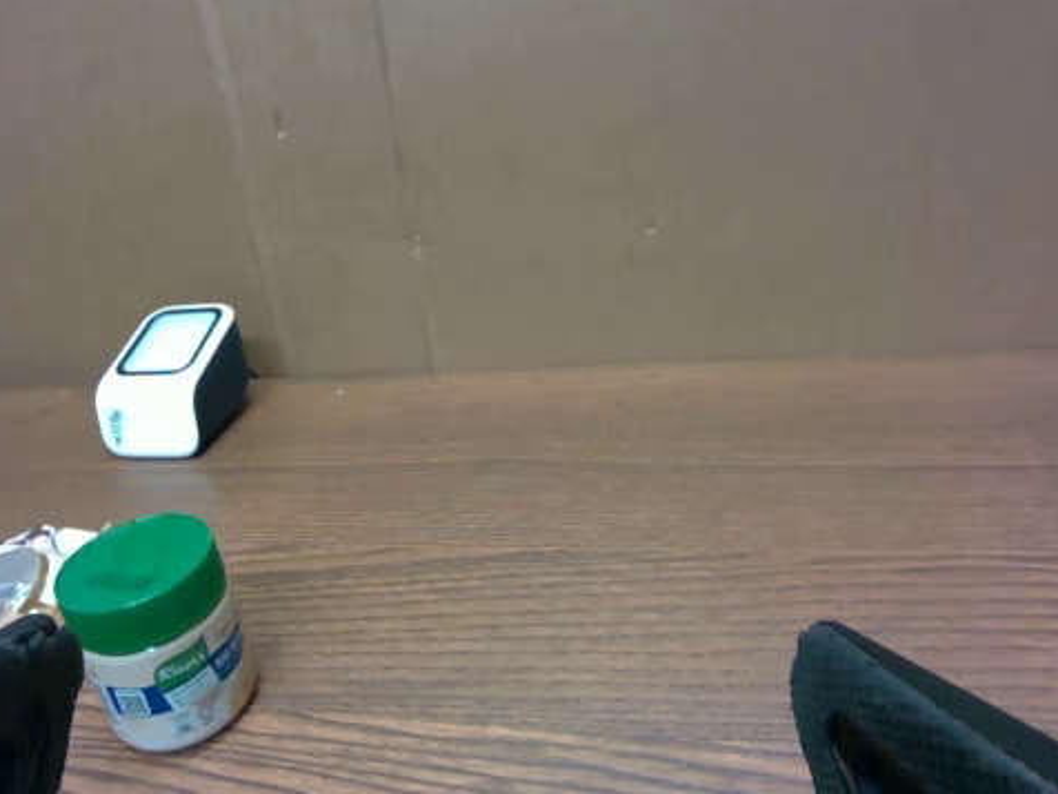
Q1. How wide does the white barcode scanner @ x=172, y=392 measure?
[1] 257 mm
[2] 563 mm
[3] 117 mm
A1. 3

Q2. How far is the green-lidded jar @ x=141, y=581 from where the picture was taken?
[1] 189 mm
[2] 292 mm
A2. 2

